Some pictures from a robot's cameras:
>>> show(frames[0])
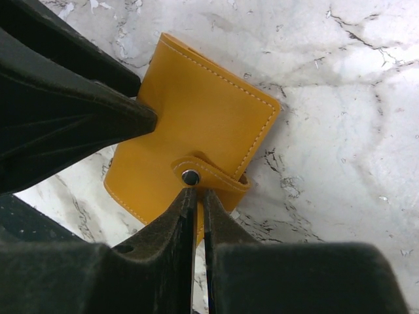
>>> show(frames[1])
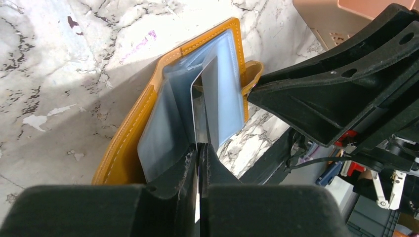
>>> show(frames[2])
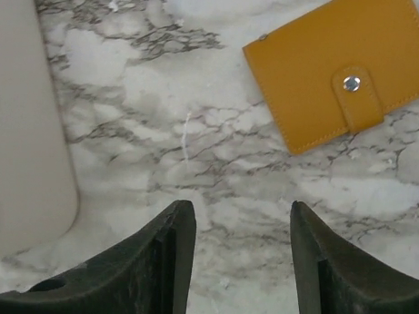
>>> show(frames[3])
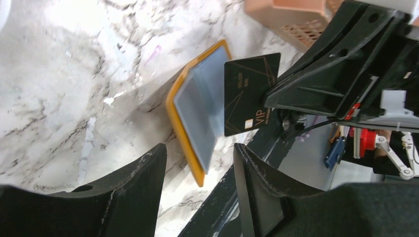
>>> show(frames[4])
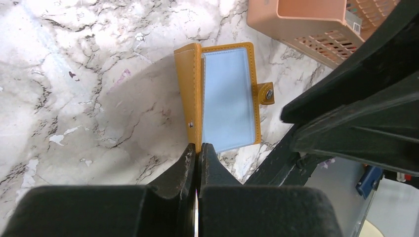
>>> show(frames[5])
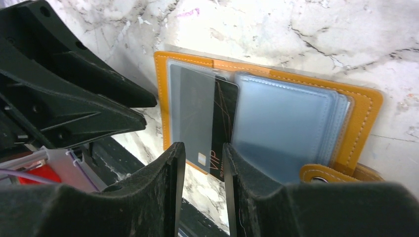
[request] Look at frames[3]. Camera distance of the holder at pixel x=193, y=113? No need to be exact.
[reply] around 211 millimeters
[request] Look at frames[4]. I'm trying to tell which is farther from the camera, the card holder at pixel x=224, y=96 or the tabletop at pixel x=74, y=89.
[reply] the card holder
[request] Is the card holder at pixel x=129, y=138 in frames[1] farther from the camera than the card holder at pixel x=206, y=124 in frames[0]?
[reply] no
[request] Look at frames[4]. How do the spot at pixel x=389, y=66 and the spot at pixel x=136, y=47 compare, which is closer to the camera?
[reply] the spot at pixel x=389, y=66
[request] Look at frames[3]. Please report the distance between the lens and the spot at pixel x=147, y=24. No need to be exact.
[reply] around 194 millimeters
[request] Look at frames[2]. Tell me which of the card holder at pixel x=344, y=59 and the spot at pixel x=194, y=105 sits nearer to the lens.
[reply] the card holder at pixel x=344, y=59
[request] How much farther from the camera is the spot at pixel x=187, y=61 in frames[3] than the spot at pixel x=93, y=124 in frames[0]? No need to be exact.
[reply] 103 millimeters
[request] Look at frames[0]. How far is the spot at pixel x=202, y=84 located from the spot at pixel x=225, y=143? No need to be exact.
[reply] around 32 millimeters
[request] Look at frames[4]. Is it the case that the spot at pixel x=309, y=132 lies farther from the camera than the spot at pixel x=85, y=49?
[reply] no
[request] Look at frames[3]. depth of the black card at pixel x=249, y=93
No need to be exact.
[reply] around 201 millimeters
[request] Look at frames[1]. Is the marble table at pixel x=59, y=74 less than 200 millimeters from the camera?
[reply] yes
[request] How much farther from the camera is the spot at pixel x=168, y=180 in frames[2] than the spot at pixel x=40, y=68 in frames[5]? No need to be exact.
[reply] 135 millimeters
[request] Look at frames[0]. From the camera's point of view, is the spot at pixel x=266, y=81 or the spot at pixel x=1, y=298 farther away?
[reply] the spot at pixel x=266, y=81
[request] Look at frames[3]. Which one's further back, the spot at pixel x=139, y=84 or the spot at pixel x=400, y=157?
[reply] the spot at pixel x=400, y=157
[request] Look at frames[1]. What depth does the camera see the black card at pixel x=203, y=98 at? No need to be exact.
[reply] around 140 millimeters
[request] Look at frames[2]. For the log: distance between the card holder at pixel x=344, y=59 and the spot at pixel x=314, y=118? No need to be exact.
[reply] around 40 millimeters
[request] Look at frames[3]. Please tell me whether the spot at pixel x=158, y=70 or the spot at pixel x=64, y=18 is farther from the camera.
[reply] the spot at pixel x=158, y=70
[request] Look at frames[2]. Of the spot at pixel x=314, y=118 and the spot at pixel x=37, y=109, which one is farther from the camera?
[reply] the spot at pixel x=37, y=109
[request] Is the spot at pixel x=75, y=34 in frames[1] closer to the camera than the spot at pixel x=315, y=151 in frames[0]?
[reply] yes
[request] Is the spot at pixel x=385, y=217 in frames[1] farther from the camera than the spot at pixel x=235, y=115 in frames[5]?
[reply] yes
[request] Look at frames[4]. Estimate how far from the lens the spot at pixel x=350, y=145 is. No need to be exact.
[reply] around 135 millimeters
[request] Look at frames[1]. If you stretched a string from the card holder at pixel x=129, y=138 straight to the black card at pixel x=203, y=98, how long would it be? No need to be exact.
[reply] around 55 millimeters
